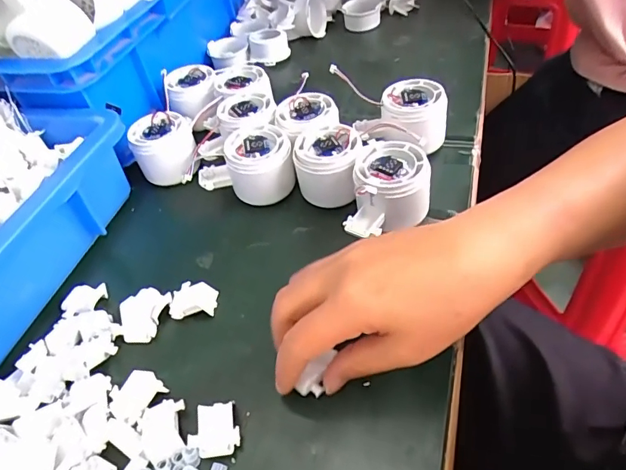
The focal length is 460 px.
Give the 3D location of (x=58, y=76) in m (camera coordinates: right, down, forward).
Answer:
(-0.216, -0.134, 0.389)

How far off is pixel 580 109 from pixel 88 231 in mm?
912

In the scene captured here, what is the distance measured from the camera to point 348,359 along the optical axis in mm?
269

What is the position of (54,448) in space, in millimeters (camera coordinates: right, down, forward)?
(-153, 126, 272)

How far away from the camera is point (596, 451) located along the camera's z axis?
0.384 meters

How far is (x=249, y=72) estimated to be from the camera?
0.479 m

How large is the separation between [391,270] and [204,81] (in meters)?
0.339

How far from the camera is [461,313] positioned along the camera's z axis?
0.233 m

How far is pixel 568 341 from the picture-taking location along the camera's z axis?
45.5 centimetres

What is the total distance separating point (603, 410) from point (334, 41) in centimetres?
51.9

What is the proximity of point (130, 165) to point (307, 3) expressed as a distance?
1.056ft

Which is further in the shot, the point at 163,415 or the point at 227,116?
the point at 227,116

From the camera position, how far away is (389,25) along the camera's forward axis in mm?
627

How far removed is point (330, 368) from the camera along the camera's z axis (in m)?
0.277

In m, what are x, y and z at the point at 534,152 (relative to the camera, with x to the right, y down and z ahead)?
(0.469, -0.175, 0.971)

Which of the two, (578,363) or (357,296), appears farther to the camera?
(578,363)

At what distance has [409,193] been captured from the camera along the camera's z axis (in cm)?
33.8

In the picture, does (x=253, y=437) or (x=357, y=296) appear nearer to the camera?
(x=357, y=296)

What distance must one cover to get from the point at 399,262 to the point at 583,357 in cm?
31.7

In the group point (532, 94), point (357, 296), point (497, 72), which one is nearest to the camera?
point (357, 296)

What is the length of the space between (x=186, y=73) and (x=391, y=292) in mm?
378

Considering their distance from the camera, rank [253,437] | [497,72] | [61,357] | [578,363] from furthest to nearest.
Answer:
1. [497,72]
2. [578,363]
3. [61,357]
4. [253,437]

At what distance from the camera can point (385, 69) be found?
52.4 cm
